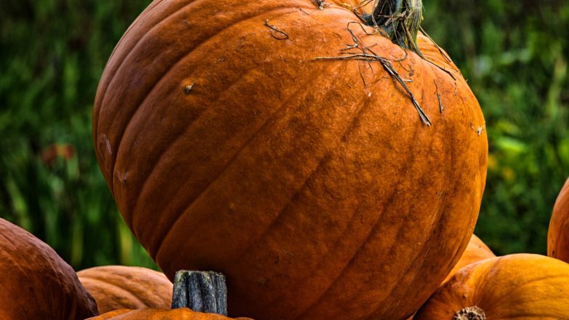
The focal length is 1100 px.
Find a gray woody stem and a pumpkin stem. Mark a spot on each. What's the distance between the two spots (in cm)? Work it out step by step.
Gray woody stem: pixel (200, 292), depth ≈ 90.1 cm
Pumpkin stem: pixel (397, 14), depth ≈ 98.7 cm
Difference across the image ≈ 28.9 cm
Depth difference = 98.7 − 90.1 = 8.6 cm
Total distance = √(difference across the image² + depth difference²) = √(28.9² + 8.6²) = 30.2 cm
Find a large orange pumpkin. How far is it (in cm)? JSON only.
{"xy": [292, 147], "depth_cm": 90.7}
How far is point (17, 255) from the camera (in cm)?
96.8
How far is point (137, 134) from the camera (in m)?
0.940
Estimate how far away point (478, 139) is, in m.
0.984
